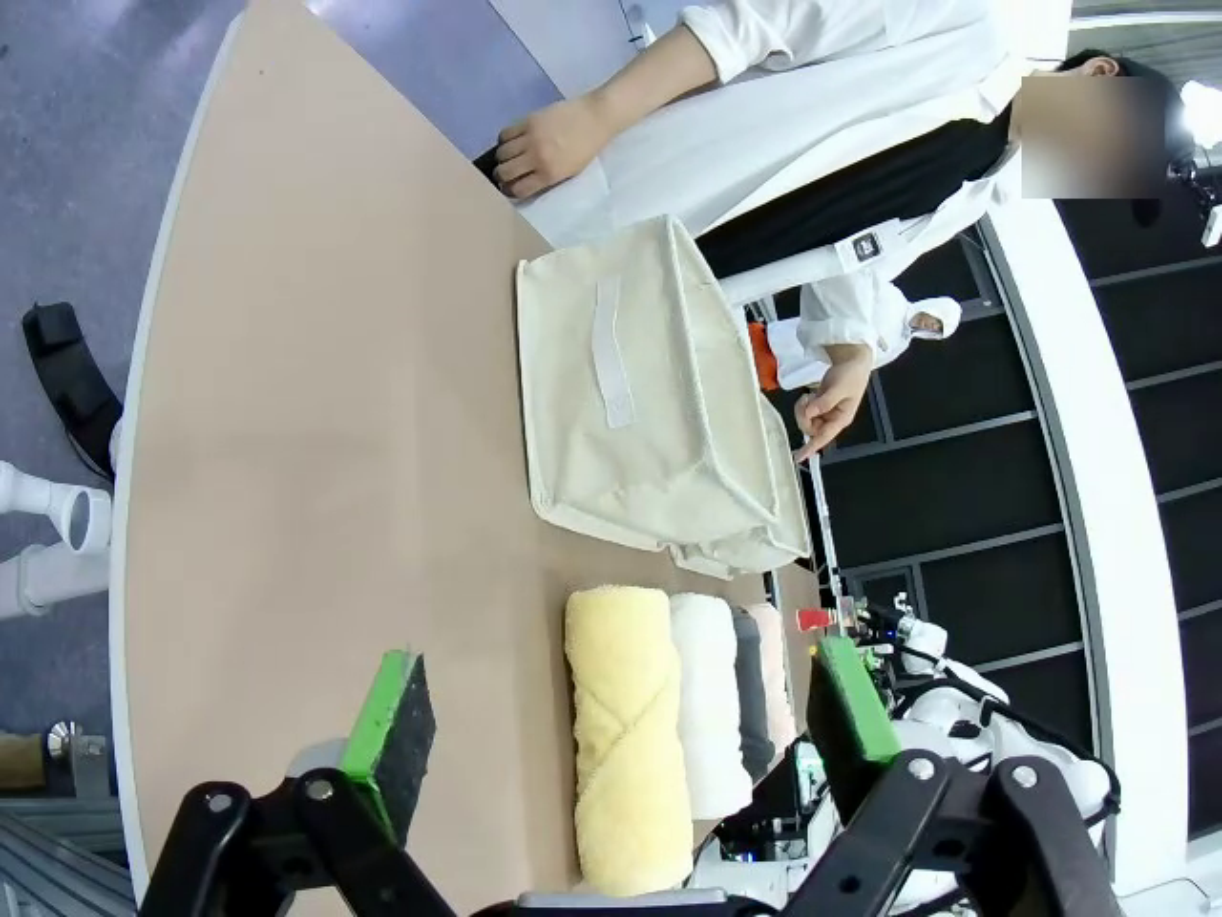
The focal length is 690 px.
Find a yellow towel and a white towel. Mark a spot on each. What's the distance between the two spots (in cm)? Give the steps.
Yellow towel: pixel (634, 812), depth ≈ 42.1 cm
White towel: pixel (701, 625), depth ≈ 61.2 cm
Difference across the image ≈ 10.9 cm
Depth difference = 61.2 − 42.1 = 19.1 cm
Distance = √(difference across the image² + depth difference²) = √(10.9² + 19.1²) = 22.0 cm
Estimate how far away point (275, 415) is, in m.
0.282
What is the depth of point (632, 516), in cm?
53.8
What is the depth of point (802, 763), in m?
1.929
